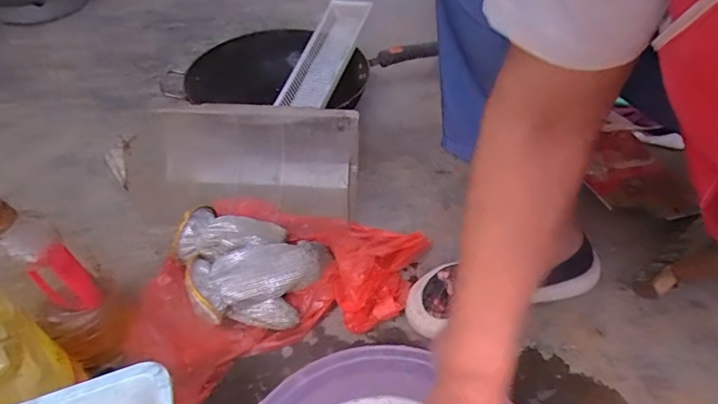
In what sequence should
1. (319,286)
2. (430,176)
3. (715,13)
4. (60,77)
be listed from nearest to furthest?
1. (715,13)
2. (319,286)
3. (430,176)
4. (60,77)

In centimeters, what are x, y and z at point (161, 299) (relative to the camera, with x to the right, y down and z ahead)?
(-26.4, 13.0, 61.8)

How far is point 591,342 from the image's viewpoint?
0.577 metres

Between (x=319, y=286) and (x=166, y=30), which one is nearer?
(x=319, y=286)

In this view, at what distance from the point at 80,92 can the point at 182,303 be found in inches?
24.87

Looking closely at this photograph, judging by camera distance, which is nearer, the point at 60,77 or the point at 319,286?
the point at 319,286

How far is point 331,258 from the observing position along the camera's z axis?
0.658 meters

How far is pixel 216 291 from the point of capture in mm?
581

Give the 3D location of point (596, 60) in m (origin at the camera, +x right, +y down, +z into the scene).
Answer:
(0.129, -0.077, 0.252)

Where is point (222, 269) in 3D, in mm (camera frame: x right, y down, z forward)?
(-174, 87, 593)

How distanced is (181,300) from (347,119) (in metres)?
0.356

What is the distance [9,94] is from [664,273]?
4.166 ft

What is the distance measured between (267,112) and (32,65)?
2.296 ft

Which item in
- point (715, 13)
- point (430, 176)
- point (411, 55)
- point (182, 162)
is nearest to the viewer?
point (715, 13)

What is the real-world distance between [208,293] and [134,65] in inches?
29.12

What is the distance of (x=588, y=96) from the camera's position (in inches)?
11.76

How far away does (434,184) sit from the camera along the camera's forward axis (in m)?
0.800

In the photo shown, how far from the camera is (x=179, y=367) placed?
54.9cm

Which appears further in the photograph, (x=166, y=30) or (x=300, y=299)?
(x=166, y=30)

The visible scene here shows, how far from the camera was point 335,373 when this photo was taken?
464 mm

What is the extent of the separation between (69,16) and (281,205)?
37.74 inches

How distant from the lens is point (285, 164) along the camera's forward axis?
74.5 cm

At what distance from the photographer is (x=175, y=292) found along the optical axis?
0.628 m
